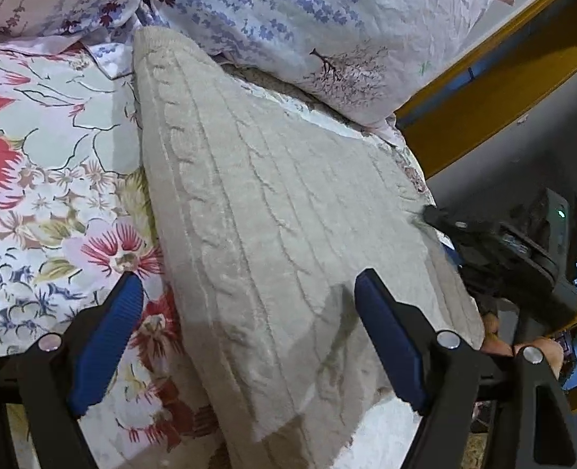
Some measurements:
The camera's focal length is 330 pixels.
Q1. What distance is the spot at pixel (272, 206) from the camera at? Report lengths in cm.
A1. 14.1cm

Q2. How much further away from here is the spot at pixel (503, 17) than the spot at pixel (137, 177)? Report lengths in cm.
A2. 35.3cm

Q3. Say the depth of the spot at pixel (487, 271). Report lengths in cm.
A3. 27.2cm

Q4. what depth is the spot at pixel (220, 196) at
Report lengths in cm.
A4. 12.7cm

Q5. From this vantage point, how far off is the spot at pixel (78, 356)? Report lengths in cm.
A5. 6.6cm

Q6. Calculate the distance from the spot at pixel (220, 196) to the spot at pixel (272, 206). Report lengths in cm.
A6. 2.5cm

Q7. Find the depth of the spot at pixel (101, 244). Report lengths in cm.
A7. 12.4cm

